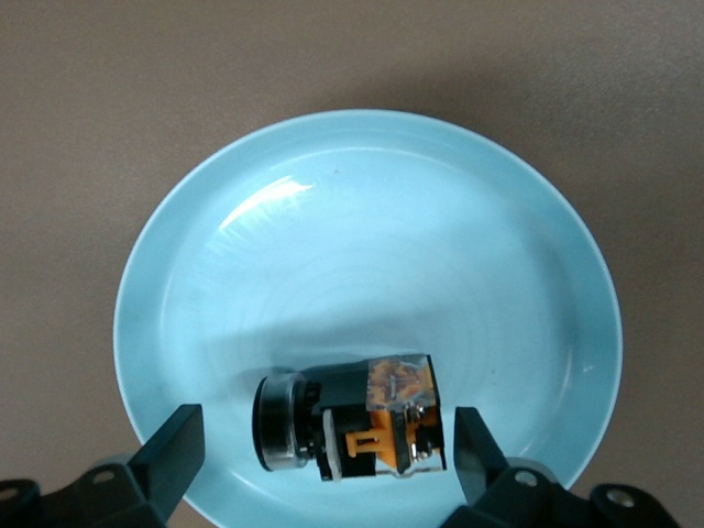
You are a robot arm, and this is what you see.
Which is closest to the gripper fingers — the orange switch at column 352, row 428 or the blue plate at column 363, row 220?
orange switch

